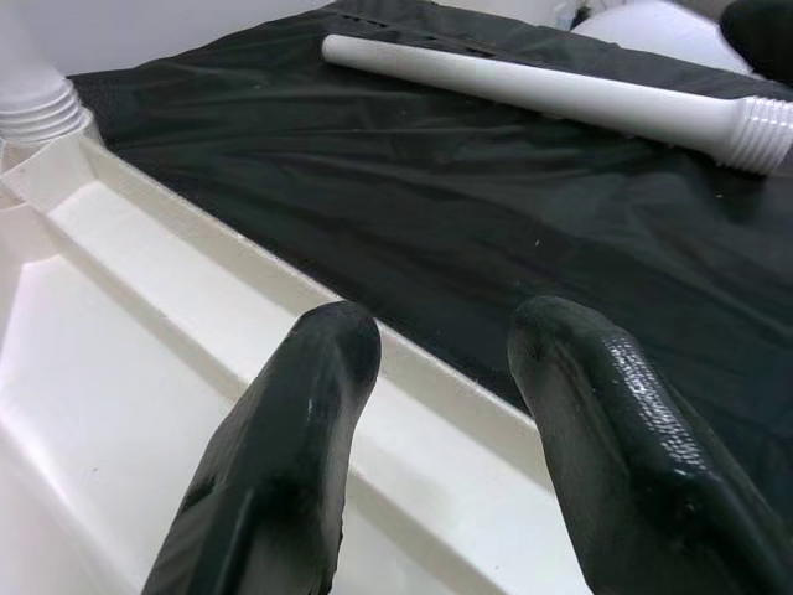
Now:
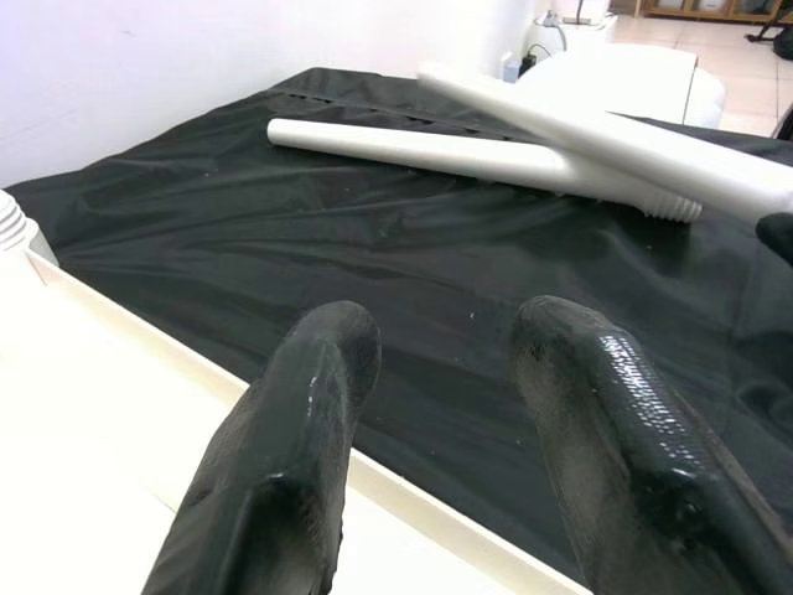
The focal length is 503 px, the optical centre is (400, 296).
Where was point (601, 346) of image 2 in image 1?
on the gripper
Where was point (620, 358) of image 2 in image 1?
on the gripper
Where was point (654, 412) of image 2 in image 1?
on the gripper
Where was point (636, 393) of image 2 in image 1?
on the gripper
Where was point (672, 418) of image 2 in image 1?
on the gripper
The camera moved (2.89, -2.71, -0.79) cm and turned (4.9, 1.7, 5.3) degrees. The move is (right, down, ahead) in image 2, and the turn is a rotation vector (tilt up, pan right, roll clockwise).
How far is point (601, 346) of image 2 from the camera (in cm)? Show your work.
In image 1: it moves with the camera, so can't triangulate
Depth by eye ≈ 7.1 cm
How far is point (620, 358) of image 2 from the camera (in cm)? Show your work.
In image 1: it moves with the camera, so can't triangulate
Depth by eye ≈ 6.9 cm
